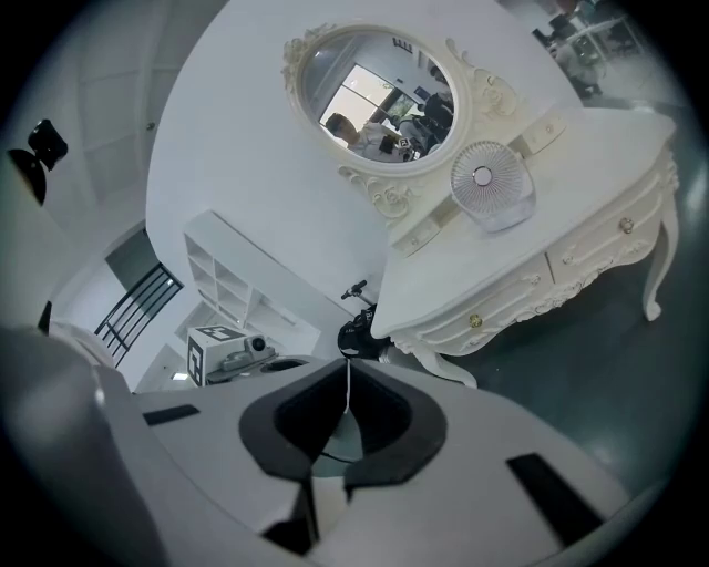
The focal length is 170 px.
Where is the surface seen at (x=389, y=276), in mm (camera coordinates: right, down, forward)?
(145, -19, 670)

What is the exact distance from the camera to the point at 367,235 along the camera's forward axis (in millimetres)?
778

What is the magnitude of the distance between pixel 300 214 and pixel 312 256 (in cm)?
25.7

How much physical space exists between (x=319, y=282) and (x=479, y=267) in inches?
36.89

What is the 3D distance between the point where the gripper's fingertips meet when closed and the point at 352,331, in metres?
0.76

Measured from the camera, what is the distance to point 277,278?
102.8 cm

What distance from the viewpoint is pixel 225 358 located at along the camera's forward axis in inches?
5.68

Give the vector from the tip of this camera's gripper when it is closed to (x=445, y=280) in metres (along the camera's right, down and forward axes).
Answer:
(0.228, -0.054, 0.266)

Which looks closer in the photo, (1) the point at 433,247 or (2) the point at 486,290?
(2) the point at 486,290

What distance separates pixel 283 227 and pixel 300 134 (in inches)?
19.27

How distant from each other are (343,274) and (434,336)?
66.3cm

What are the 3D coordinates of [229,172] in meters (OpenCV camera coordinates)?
(-0.693, -0.611, 0.715)

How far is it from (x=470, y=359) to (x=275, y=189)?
1.41 metres

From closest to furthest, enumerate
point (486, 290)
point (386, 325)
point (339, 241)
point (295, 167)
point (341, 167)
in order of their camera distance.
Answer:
1. point (486, 290)
2. point (386, 325)
3. point (341, 167)
4. point (295, 167)
5. point (339, 241)

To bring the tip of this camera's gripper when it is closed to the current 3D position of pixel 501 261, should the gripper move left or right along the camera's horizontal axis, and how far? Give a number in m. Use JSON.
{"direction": "right", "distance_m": 0.288}

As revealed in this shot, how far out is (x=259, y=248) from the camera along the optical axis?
3.439 feet

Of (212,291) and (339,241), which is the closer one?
(339,241)

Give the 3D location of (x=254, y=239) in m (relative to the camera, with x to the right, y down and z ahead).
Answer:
(-0.662, -0.276, 1.009)

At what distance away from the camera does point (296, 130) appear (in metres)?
0.53

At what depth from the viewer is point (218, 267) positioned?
95.8 centimetres

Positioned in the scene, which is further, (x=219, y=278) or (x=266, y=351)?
(x=219, y=278)

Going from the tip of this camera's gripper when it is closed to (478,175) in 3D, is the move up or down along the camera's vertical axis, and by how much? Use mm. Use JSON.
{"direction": "up", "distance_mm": 255}

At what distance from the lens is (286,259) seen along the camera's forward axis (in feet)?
3.43

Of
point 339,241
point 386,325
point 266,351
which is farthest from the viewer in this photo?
point 339,241

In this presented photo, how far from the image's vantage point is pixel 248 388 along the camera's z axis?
62mm

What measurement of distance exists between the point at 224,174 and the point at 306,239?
0.64 m

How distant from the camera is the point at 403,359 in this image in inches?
29.44
